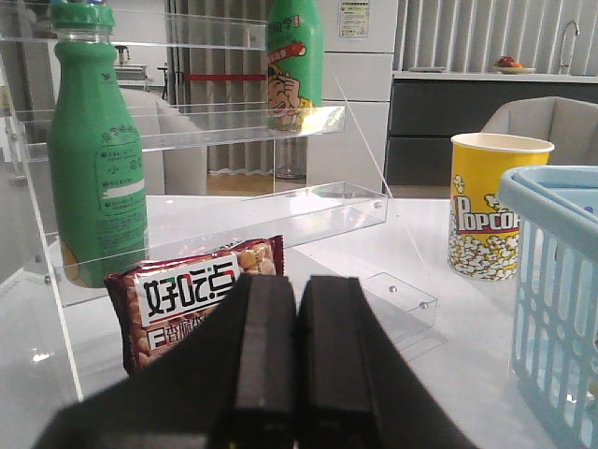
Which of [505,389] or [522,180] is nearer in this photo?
[522,180]

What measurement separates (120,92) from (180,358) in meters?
0.312

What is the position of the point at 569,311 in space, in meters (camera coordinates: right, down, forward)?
(0.185, 0.074, 0.316)

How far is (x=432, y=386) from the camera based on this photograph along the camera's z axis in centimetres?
40.9

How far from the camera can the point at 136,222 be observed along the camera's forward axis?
0.360m

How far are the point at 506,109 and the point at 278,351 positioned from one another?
1.791 meters

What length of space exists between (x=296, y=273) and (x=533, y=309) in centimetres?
31.1

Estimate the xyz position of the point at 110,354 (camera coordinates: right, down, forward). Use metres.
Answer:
(-0.181, 0.143, 0.441)

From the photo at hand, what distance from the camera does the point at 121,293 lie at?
31.9 centimetres

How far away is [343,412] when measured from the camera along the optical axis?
0.226 ft

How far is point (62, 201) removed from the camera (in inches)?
13.31

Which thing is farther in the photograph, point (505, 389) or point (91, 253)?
point (505, 389)

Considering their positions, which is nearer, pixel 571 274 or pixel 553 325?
pixel 571 274

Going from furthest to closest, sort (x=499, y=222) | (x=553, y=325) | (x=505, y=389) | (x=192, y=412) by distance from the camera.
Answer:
(x=499, y=222) → (x=505, y=389) → (x=553, y=325) → (x=192, y=412)

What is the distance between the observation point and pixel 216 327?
0.089 m

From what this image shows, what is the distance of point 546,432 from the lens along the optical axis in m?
0.359

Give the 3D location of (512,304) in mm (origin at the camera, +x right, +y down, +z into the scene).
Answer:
(251, 119, 546)

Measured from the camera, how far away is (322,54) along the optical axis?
1.701ft

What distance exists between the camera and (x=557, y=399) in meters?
0.342

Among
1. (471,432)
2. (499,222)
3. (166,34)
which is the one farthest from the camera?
(499,222)

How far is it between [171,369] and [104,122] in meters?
0.293

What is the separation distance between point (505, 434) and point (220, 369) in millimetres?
365

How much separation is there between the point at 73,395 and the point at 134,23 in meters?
0.347
